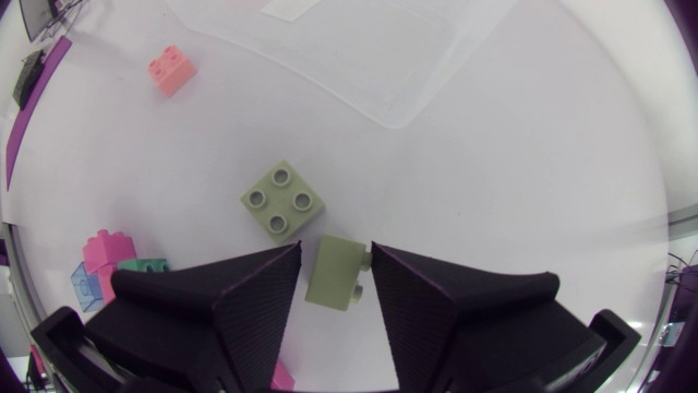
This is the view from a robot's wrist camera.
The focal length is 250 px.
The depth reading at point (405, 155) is 14.4 cm.
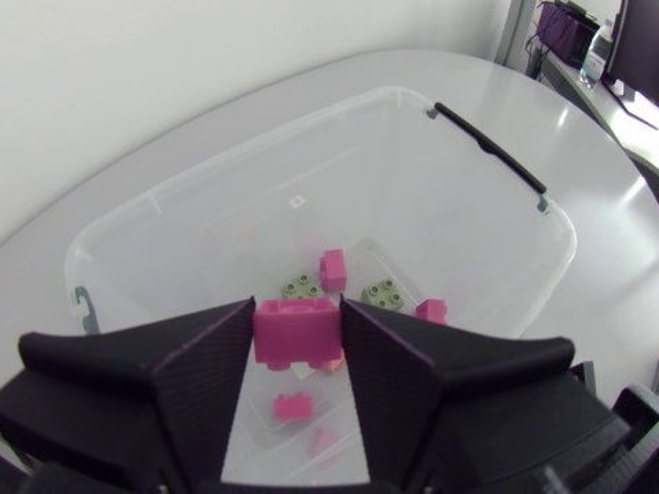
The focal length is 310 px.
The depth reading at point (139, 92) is 37.3 cm.
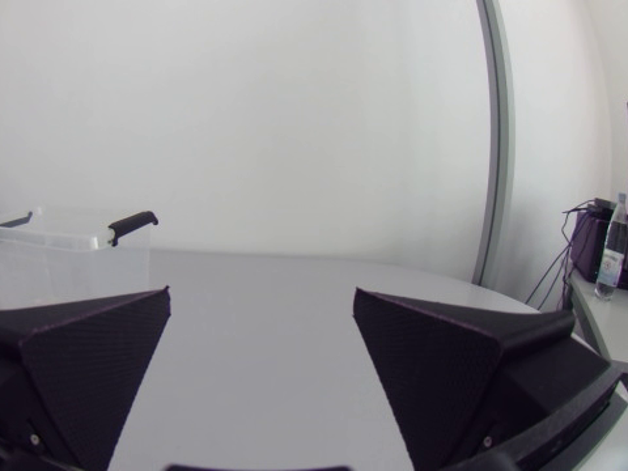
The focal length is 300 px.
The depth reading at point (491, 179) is 63.8 cm.
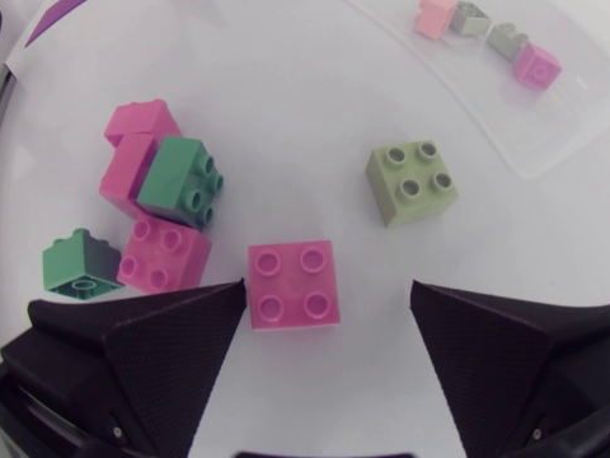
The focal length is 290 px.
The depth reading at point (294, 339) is 11.3 cm.
